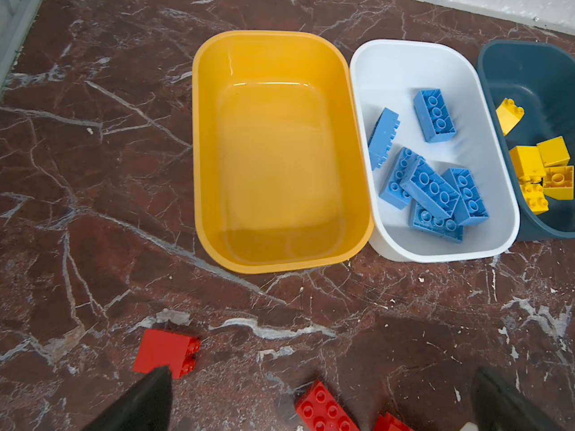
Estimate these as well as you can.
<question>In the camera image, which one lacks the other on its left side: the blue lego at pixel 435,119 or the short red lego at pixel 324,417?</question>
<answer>the short red lego</answer>
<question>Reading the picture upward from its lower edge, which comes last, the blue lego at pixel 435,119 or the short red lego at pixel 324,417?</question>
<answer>the blue lego</answer>
